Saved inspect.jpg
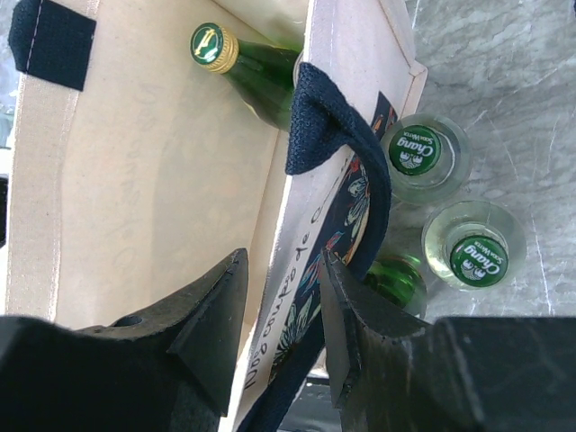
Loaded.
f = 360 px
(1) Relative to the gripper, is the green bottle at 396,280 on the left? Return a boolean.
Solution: False
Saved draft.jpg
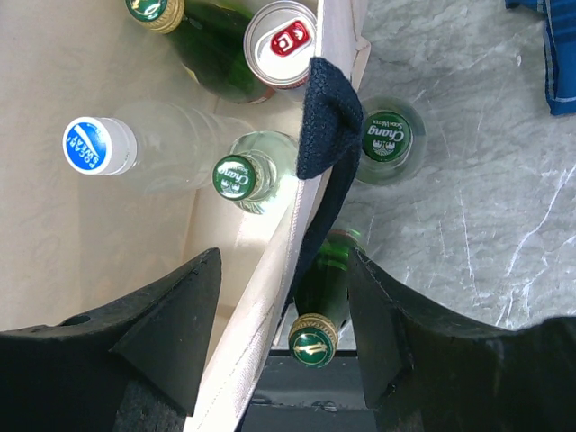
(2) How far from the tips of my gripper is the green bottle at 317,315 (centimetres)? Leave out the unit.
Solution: 7.3
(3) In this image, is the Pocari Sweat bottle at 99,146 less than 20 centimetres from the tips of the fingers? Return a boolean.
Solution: True
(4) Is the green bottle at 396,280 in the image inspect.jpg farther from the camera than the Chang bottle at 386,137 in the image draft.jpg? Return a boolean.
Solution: True
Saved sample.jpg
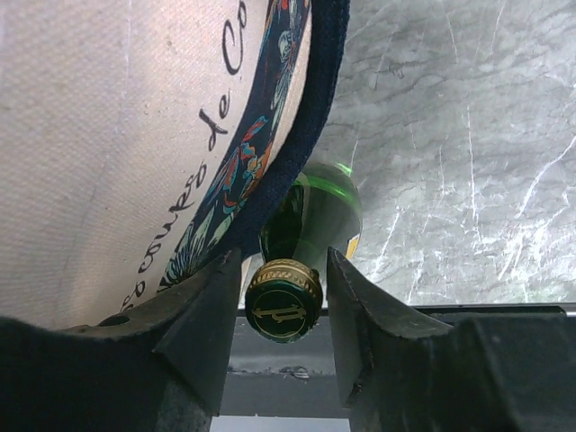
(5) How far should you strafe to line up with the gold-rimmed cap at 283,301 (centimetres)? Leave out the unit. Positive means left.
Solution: -0.2
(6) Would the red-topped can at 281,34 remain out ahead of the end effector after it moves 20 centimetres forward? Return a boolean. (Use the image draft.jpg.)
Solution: False
